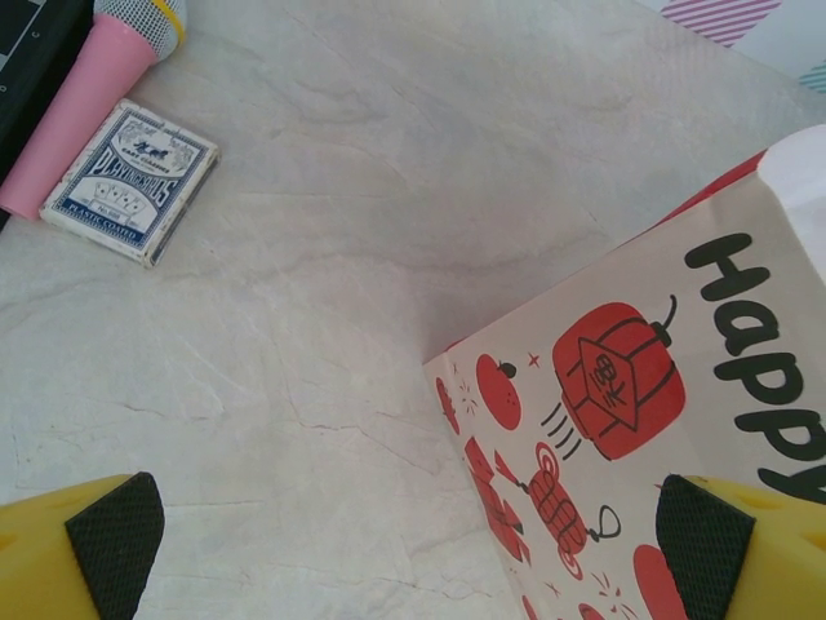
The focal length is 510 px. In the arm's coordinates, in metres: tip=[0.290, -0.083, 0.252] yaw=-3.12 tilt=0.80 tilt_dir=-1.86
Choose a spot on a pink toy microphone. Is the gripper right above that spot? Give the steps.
Pink toy microphone: at (136, 32)
Going straight down, the gripper lands at: (292, 480)
Gap right in the picture ≈ -0.115 m
Gap up in the picture ≈ 0.264 m
Picture right, in the arm's axes = (cos(yaw), sin(yaw)) = (cos(-3.12), sin(-3.12)) = (-1.000, -0.022)
Picture up, in the arm's axes = (-sin(yaw), cos(yaw)) = (0.022, -1.000)
Move = gap right · picture right + gap up · picture up = -0.115 · (-1.000, -0.022) + 0.264 · (0.022, -1.000) = (0.121, -0.261) m
New position = tip + move = (0.290, -0.083) + (0.121, -0.261) = (0.411, -0.344) m
Length of the move = √(0.121² + (-0.261)²) = 0.288 m
Lined up (within 0.02 m)? 0.288 ≥ 0.02, so no
